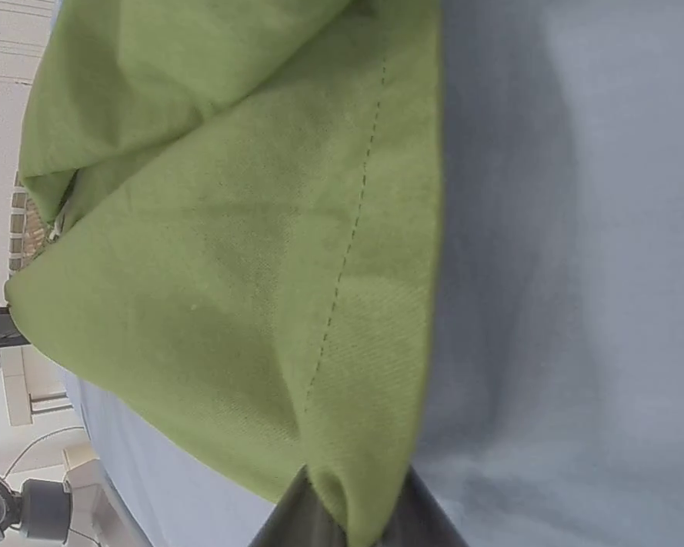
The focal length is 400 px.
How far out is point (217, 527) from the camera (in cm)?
17.2

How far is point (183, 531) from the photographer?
0.211 meters

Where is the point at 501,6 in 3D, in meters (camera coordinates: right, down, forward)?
(0.030, -0.050, 0.063)

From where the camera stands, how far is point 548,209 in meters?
0.061

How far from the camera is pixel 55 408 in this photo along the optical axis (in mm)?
2811

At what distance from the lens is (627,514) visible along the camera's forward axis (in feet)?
0.168

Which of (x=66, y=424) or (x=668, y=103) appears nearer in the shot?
(x=668, y=103)

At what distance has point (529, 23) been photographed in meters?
0.059

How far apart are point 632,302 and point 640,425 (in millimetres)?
20

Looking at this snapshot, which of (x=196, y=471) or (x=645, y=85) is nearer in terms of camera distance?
(x=645, y=85)

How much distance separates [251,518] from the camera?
0.479ft

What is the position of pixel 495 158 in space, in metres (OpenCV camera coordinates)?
(0.028, -0.021, 0.068)

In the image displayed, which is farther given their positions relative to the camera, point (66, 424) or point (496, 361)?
point (66, 424)

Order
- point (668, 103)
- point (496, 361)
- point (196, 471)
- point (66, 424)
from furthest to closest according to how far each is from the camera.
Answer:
point (66, 424) → point (196, 471) → point (496, 361) → point (668, 103)

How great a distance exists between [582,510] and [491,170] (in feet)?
0.207

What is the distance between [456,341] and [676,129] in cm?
5.3

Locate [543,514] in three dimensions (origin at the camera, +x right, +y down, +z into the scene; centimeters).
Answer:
(3.7, 4.5, 6.2)

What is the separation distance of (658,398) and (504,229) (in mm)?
38

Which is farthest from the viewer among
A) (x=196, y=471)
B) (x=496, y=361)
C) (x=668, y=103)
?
(x=196, y=471)

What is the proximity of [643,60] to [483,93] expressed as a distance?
0.029 m

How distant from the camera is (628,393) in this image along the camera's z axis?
0.053 metres

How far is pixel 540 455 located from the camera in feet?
0.208
